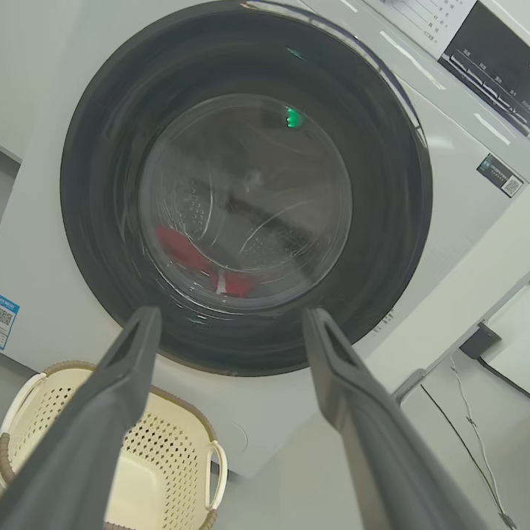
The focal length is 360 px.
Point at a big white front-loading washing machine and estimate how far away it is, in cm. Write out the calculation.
Location: (288, 148)
Edges: (52, 79), (443, 277)
Size in the image = sqrt((443 - 52)^2 + (277 - 79)^2) = 438 px
Physical size ≈ 59.7 cm
Distance from the camera = focal length * physical size / size in the image = 360 * 59.7 / 438 = 49.1 cm
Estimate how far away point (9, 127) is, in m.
1.10
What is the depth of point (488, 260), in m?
1.09
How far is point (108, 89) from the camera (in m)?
0.43
